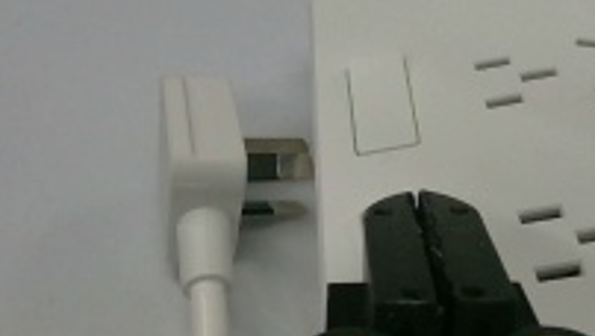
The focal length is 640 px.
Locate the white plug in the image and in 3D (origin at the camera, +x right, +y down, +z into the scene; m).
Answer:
(198, 166), at (-0.020, 0.000, 0.135)

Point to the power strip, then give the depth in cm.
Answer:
(564, 134), 12.6 cm

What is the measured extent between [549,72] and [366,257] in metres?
0.079

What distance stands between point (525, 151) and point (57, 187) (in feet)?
0.433

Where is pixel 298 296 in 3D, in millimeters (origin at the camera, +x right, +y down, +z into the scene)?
(1, 29, 145)

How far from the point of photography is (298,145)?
0.160 m

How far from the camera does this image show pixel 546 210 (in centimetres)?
11.6

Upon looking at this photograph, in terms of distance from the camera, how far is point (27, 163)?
0.201m

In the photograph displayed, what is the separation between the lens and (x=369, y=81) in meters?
0.150

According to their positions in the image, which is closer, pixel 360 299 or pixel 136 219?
pixel 360 299

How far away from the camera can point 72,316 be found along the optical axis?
0.159 metres

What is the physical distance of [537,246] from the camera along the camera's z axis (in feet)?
0.363

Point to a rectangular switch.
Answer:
(378,101)

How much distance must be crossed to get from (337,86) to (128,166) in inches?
2.80

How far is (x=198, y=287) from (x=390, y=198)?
0.153 feet

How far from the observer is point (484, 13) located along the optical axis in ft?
0.513

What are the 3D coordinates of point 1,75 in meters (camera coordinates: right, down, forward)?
(-0.103, -0.032, 0.237)

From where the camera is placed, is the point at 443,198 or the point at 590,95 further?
the point at 590,95

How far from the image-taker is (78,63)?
9.07 inches

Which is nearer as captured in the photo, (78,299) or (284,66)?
(78,299)
